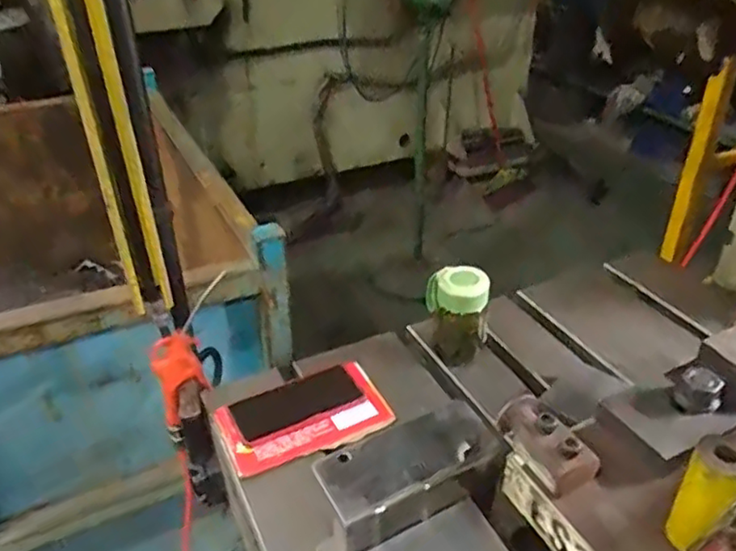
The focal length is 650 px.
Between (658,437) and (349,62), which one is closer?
(658,437)

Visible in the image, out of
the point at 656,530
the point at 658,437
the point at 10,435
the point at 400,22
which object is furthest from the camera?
the point at 400,22

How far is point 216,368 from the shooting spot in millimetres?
1033

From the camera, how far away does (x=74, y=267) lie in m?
2.101

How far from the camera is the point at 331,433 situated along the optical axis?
2.595ft

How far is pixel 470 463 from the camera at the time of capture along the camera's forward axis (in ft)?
1.934

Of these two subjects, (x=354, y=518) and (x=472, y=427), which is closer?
(x=354, y=518)

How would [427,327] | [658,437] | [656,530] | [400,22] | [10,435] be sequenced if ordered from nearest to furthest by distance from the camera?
[656,530]
[658,437]
[427,327]
[10,435]
[400,22]

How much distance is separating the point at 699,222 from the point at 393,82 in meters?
1.852

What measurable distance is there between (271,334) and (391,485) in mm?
645

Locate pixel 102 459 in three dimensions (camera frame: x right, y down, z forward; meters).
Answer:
(-0.497, 0.343, 1.210)

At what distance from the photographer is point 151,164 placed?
2.695 feet

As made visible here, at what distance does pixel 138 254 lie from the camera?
84.1 cm

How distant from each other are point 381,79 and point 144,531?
2052 mm

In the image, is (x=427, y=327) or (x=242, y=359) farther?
(x=242, y=359)

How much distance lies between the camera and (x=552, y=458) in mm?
550

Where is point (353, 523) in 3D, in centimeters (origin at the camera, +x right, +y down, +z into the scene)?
(-1.2, 20.9, 54.9)

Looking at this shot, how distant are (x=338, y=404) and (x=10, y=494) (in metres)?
0.738

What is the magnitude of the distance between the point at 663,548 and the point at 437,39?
2.492 m

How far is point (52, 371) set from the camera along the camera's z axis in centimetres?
106.8

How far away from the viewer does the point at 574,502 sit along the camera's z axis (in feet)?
1.889

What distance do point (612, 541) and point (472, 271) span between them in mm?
393

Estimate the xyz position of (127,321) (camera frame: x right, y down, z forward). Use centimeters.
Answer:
(-39.0, 7.5, 105.0)
